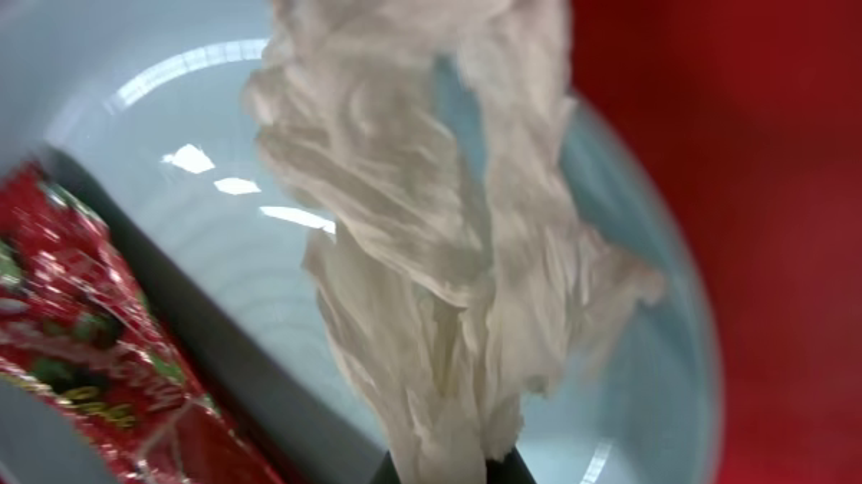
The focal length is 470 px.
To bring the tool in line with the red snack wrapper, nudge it left.
